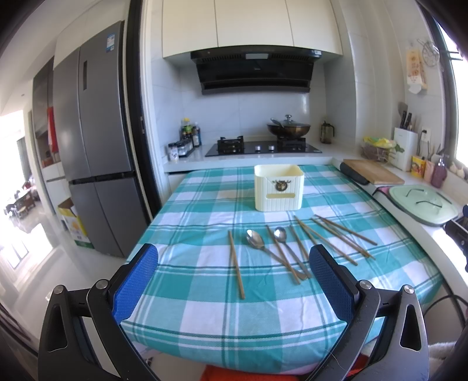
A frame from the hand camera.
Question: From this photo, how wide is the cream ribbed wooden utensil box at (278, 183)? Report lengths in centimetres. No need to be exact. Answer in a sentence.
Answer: The cream ribbed wooden utensil box at (278, 183) is approximately 16 centimetres in width.

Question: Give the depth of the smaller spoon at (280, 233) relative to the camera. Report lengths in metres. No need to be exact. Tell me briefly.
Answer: The smaller spoon at (280, 233) sits 0.47 metres from the camera.

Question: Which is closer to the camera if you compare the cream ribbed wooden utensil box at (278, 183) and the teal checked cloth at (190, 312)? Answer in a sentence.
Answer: Of the teal checked cloth at (190, 312) and the cream ribbed wooden utensil box at (278, 183), the one nearer the lens is the teal checked cloth.

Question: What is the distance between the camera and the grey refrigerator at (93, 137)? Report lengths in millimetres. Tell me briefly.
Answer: The grey refrigerator at (93, 137) sits 903 millimetres from the camera.

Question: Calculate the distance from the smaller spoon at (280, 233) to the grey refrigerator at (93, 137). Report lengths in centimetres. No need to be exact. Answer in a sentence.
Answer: The distance from the smaller spoon at (280, 233) to the grey refrigerator at (93, 137) is 125 centimetres.

